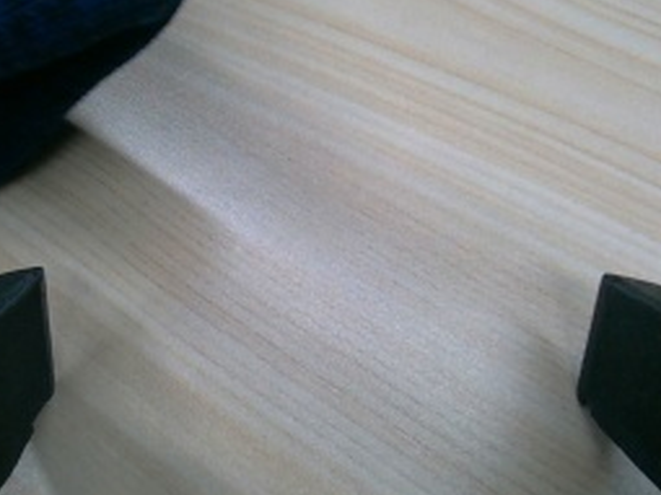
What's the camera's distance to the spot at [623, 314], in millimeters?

81 millimeters

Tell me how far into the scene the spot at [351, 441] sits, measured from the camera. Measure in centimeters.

9.6 centimeters

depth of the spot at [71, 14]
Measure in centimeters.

9.0 centimeters

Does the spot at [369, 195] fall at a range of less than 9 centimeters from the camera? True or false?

false

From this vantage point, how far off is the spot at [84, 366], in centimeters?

9.6 centimeters

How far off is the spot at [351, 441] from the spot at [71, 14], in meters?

0.086 meters

